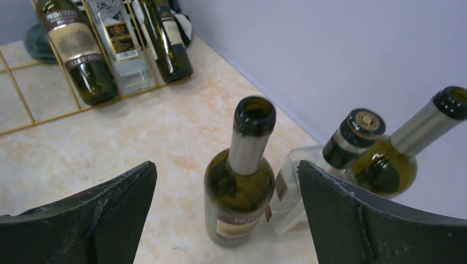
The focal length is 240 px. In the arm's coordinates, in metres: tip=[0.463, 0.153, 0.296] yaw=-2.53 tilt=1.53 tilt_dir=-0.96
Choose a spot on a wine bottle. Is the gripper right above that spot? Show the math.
Wine bottle: pixel (239, 176)
Where the gripper would land: (210, 255)
Gap right in the picture ≈ 0.016 m
Gap up in the picture ≈ 0.026 m
Picture right, in the arm's axes = (cos(yaw), sin(yaw)) = (cos(-2.53), sin(-2.53)) = (-0.819, -0.574)
Picture up, in the arm's axes = (-sin(yaw), cos(yaw)) = (0.574, -0.819)
Move = gap right · picture right + gap up · picture up = 0.016 · (-0.819, -0.574) + 0.026 · (0.574, -0.819) = (0.002, -0.030) m
New position = tip + move = (0.463, 0.153) + (0.002, -0.030) = (0.465, 0.123) m
Length of the move = √(0.002² + (-0.030)²) = 0.030 m
Lined up (within 0.02 m)? 0.030 ≥ 0.02, so no
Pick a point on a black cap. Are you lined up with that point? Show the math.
Black cap: pixel (450, 99)
Where the gripper would land: (210, 255)
Gap right in the picture ≈ 0.172 m
Gap up in the picture ≈ 0.060 m
Picture right, in the arm's axes = (cos(yaw), sin(yaw)) = (cos(-2.53), sin(-2.53)) = (-0.819, -0.574)
Picture up, in the arm's axes = (-sin(yaw), cos(yaw)) = (0.574, -0.819)
Move = gap right · picture right + gap up · picture up = 0.172 · (-0.819, -0.574) + 0.060 · (0.574, -0.819) = (-0.106, -0.148) m
New position = tip + move = (0.463, 0.153) + (-0.106, -0.148) = (0.357, 0.005) m
Length of the move = √((-0.106)² + (-0.148)²) = 0.182 m
Lined up (within 0.02 m)? 0.182 ≥ 0.02, so no
